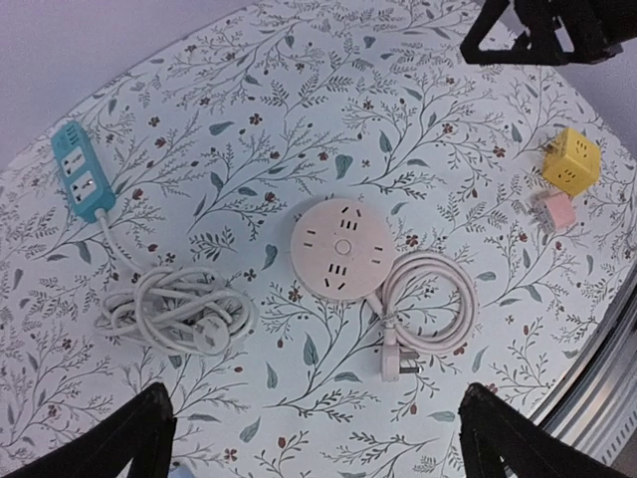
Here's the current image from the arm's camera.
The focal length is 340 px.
Question: Range to the spot at <519, 292>? Answer in a sentence.
Answer: It's about 33.1cm away.

Question: Give an estimate of the distance between the spot at <262, 282> and the spot at <97, 195>. Tell me briefly.
Answer: 22.1cm or so.

Question: what's the real distance the spot at <73, 207> to the spot at <329, 281>
Tell me briefly.
Answer: Roughly 31.2cm in a straight line.

Question: Give the 3D distance separating the spot at <180, 282> and the spot at <131, 242>. Answer in a sentence.
Answer: My estimate is 9.3cm.

Question: What is the distance between the camera and the spot at <97, 195>? Answer in a sentence.
Answer: I'd estimate 33.8cm.

Question: How far is the spot at <329, 281> from me, looking through this camera? Tell me briefly.
Answer: Around 30.9cm.

Question: Tell me how far into the scene the spot at <262, 282> sits, measured from the camera. Answer in a sentence.
Answer: It's 33.8cm away.

